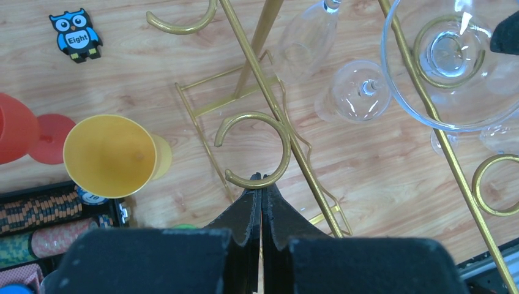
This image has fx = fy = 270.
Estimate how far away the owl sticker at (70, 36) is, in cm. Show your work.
Physical size ~ 5.2 cm
Endpoints: (57, 41), (93, 30)
Size in pixels = sqrt((93 - 57)**2 + (41 - 30)**2) = 38 px
Distance = focal length * physical size / size in pixels = 270 * 5.2 / 38 = 36.9 cm
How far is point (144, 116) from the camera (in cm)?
41.9
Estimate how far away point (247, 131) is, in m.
0.454
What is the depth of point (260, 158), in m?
0.457
